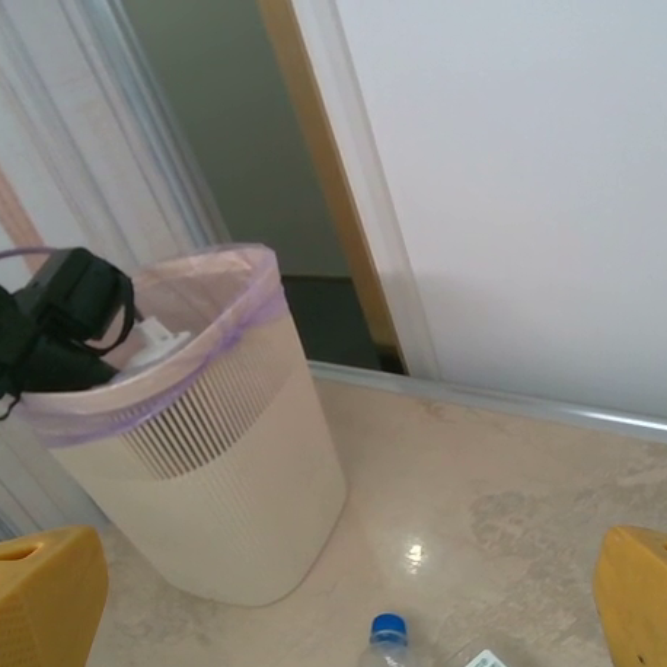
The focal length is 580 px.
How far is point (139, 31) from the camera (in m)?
0.786
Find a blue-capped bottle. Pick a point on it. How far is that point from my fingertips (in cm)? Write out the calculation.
Where the fingertips would meet: pixel (348, 552), depth ~ 9.4 cm
Blue-capped bottle: pixel (388, 666), depth ~ 44.8 cm
Ahead = object depth - fingertip depth = 44.8 - 9.4 = 35.4 cm
Right of the fingertips ~ 3.3 cm
Down from the fingertips ~ 21.8 cm
Straight-line distance = sqrt(ahead**2 + right**2 + down**2) = sqrt(35.4**2 + 3.3**2 + 21.8**2) = 41.7 cm
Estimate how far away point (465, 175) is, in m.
0.682
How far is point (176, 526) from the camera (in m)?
0.512
